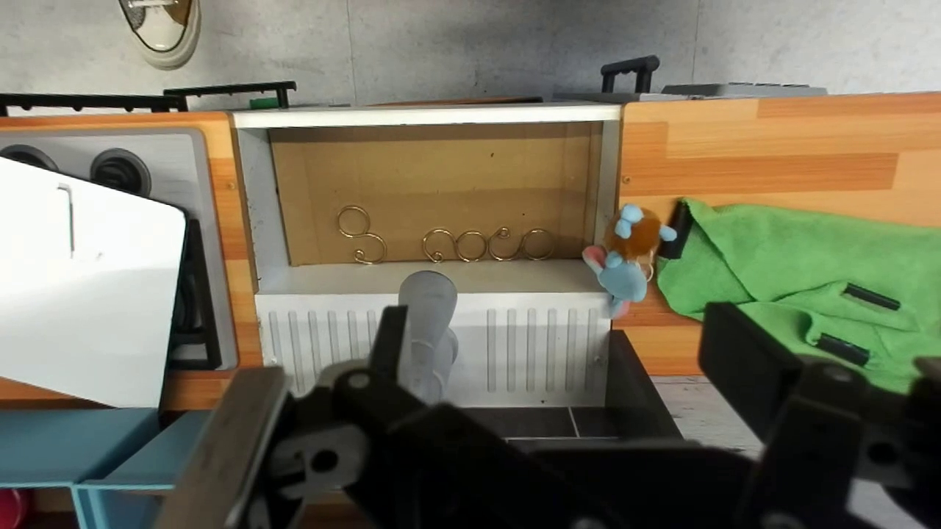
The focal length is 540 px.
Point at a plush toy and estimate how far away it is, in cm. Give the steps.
Pixel: (635, 232)
Opposite edges: (603, 286), (660, 223)
Span in the image = √((660 − 603)² + (286 − 223)²) = 85 px
Actual span ≈ 6.7 cm
Depth = focal length × actual span ÷ span in the image = 540 × 6.7 ÷ 85 = 42.6 cm
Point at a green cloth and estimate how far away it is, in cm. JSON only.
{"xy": [773, 259], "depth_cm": 44.3}
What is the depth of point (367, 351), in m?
0.477
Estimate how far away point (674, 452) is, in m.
0.097
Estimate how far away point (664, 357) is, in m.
0.474
